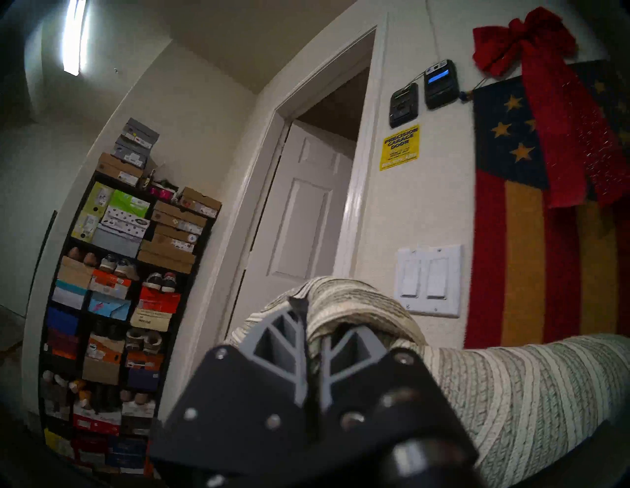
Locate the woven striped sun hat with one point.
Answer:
[504,384]

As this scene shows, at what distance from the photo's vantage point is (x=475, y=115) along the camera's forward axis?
405mm

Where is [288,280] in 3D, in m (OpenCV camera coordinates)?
(-0.126, 0.198, 1.256)

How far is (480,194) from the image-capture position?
1.153 feet

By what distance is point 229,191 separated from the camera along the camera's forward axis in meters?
1.50

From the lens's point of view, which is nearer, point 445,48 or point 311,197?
point 445,48

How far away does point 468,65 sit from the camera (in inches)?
18.16

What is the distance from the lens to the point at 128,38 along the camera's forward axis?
160.0 cm

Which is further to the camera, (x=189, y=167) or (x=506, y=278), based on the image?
(x=189, y=167)

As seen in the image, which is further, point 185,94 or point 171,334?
point 185,94

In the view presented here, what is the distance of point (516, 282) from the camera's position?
0.28 metres

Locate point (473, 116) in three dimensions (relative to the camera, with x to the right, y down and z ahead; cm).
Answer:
(30.6, -24.0, 40.7)

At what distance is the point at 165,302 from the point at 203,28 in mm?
2036

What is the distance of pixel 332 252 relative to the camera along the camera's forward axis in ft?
4.46

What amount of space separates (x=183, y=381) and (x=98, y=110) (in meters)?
3.69

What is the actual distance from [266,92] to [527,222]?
2.13 metres

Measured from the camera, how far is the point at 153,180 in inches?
53.26

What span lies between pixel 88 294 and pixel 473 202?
1578 millimetres
